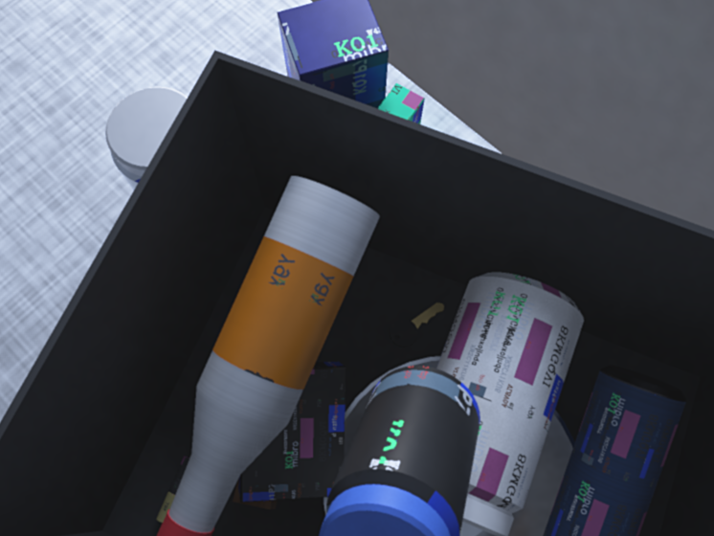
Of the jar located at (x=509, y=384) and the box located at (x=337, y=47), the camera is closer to the jar.
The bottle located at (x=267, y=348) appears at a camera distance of 38.7 cm.
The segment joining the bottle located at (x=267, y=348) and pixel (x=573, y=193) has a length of 19.2 cm.
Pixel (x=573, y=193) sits 38.0 cm from the camera.
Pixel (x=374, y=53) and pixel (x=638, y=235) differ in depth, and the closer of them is pixel (x=638, y=235).
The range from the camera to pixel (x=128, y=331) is 42.8 cm.
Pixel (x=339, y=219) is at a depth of 39.3 cm.
